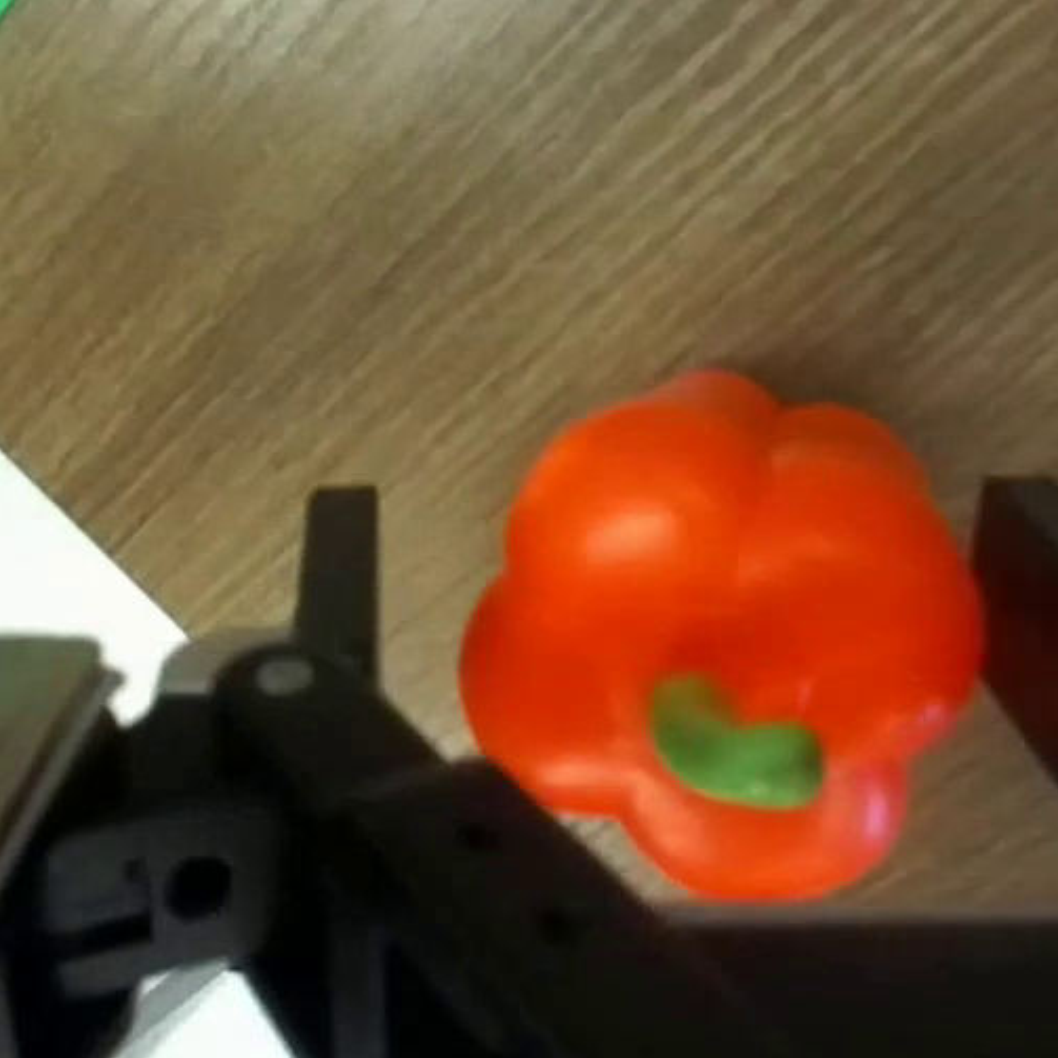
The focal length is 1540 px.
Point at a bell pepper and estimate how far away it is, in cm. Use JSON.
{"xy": [722, 636], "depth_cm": 15.3}
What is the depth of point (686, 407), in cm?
16.9
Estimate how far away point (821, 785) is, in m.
0.15
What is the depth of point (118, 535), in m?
0.23
